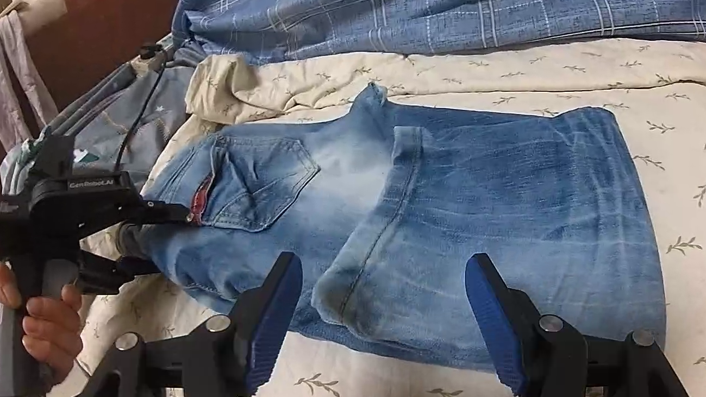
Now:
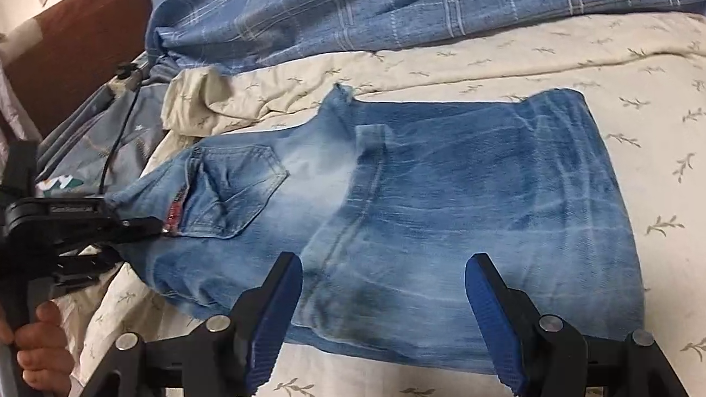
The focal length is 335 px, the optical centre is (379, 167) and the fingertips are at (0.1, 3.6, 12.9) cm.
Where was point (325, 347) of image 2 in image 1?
[355, 346]
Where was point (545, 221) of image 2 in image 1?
[579, 233]
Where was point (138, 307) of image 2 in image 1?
[149, 288]
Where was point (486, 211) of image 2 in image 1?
[522, 220]
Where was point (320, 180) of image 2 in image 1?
[353, 178]
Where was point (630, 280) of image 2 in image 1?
[654, 294]
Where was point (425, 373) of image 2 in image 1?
[455, 374]
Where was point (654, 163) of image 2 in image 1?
[676, 186]
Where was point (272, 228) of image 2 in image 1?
[302, 222]
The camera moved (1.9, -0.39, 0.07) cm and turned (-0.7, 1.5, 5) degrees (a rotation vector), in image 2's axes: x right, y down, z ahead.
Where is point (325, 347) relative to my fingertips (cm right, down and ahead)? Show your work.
In image 1: (355, 346)
Lens distortion: too large to triangulate
Depth by eye ≈ 16.0 cm
Right of the camera ≈ -2.9 cm
Down from the camera ≈ 9.7 cm
From the fingertips = (right, down, depth) - fingertips = (-2.9, 9.7, 16.0) - (0.1, 3.6, 12.9) = (-3.0, 6.1, 3.1) cm
Between the fingers? no
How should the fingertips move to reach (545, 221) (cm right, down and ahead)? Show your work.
In image 1: (579, 233)
Lens distortion: too large to triangulate
Depth by eye ≈ 15.9 cm
Right of the camera ≈ 8.7 cm
Down from the camera ≈ 2.8 cm
From the fingertips = (right, down, depth) - fingertips = (8.7, 2.8, 15.9) - (0.1, 3.6, 12.9) = (8.6, -0.8, 3.0) cm
Between the fingers? no
